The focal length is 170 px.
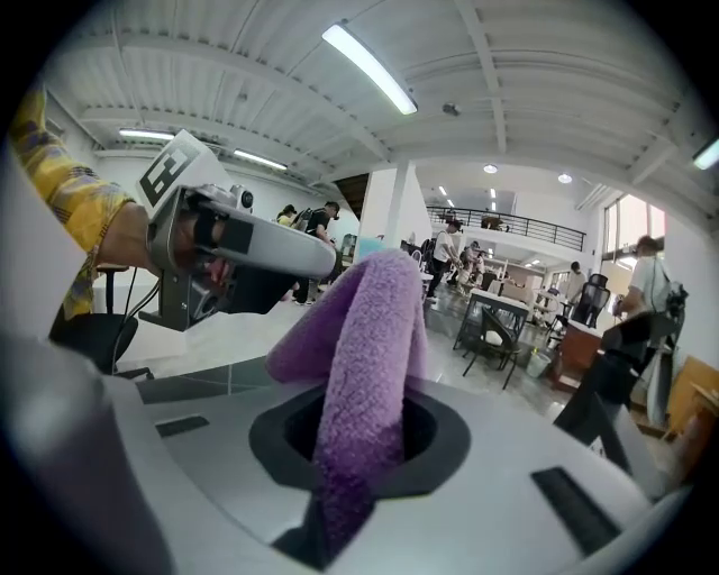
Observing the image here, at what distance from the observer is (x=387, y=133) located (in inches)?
83.20

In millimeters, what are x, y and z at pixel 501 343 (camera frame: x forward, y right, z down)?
(1266, 1268, 507)

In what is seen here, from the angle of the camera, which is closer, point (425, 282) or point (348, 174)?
point (425, 282)

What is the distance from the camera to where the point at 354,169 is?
3154 millimetres

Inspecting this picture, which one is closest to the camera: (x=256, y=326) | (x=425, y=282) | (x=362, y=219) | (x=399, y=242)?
(x=256, y=326)

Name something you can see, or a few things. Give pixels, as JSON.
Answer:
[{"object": "purple cloth", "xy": [365, 361]}]

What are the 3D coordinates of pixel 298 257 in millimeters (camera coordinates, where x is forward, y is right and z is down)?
(105, -42, -20)

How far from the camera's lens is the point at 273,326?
1784mm

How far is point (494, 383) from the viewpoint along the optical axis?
1267 mm

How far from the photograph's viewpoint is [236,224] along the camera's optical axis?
0.083 m

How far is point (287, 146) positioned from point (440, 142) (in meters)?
2.953

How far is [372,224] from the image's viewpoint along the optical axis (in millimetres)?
3513

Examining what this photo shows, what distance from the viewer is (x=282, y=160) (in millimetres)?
3081

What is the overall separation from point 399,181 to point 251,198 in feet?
9.854

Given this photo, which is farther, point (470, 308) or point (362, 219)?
point (362, 219)

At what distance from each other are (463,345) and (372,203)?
10.165 ft

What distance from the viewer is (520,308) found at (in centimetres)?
139.2

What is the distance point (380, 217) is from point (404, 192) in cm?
107.9
